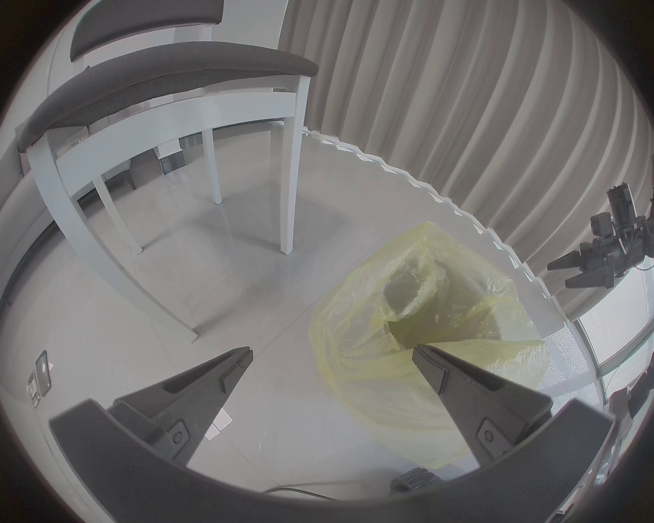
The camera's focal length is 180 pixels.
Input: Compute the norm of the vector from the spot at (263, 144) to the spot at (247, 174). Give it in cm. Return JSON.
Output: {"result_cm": 51}
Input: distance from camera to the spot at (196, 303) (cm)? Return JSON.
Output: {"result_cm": 36}
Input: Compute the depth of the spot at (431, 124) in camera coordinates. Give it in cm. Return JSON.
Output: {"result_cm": 86}
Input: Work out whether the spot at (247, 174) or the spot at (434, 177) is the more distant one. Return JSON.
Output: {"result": "spot at (434, 177)"}
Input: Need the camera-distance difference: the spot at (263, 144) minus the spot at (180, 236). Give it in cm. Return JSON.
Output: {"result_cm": 59}
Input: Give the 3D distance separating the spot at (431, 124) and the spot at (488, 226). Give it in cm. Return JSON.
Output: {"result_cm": 78}
